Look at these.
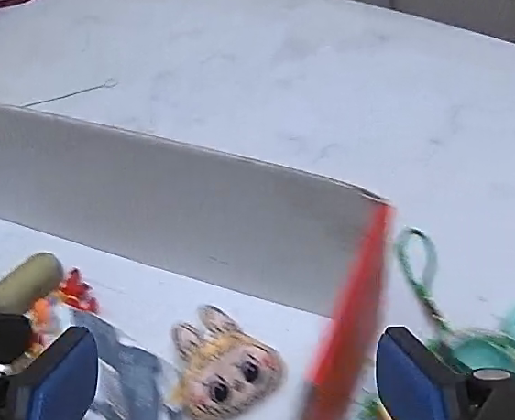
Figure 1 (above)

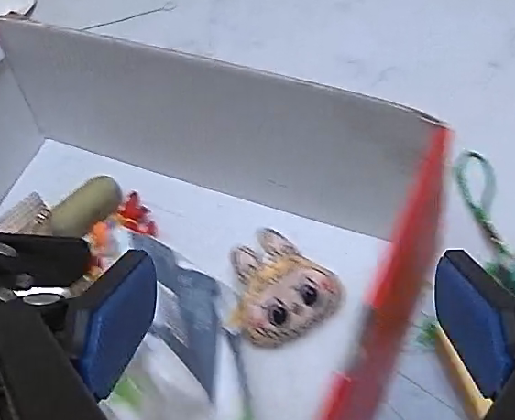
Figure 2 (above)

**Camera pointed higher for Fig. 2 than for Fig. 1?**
no

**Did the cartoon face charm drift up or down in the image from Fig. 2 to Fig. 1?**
down

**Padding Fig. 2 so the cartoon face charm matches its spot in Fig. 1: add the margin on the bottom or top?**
top

